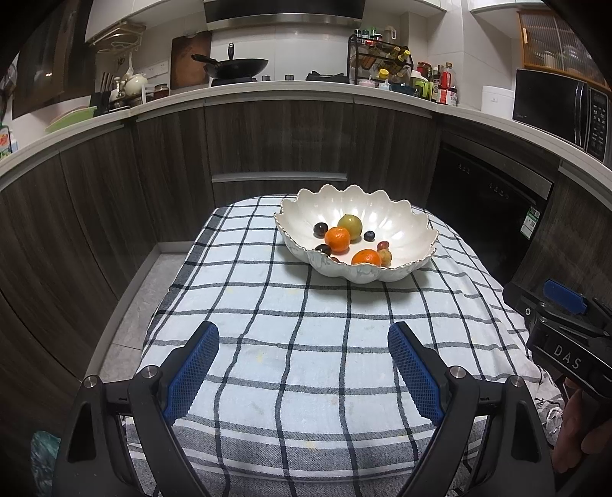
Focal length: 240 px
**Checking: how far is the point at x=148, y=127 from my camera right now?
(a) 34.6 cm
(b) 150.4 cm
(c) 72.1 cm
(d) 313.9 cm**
(c) 72.1 cm

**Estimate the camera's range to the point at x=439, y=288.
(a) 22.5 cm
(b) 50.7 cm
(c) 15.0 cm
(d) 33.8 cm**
(d) 33.8 cm

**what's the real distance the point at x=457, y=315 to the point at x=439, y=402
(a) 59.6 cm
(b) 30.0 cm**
(b) 30.0 cm

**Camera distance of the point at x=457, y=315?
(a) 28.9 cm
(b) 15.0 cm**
(a) 28.9 cm

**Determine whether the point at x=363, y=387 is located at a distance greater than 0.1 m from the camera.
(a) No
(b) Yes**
(b) Yes

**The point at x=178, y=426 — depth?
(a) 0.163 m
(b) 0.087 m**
(a) 0.163 m

